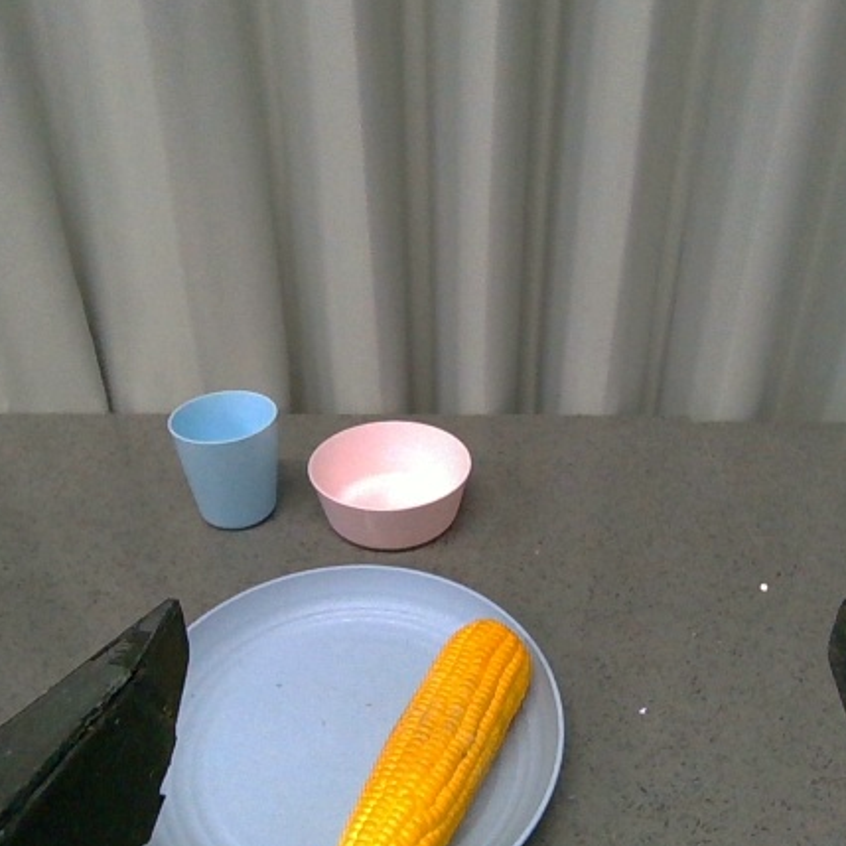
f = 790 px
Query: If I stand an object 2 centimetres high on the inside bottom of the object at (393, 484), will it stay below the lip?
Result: yes
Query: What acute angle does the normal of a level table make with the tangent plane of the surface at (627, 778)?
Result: around 90°
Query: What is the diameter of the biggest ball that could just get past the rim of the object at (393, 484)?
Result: around 12 centimetres
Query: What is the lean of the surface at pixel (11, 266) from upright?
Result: around 4°
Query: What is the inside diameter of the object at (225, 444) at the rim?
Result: around 7 centimetres
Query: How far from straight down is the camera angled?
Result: around 61°
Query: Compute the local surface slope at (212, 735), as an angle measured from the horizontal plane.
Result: around 4°
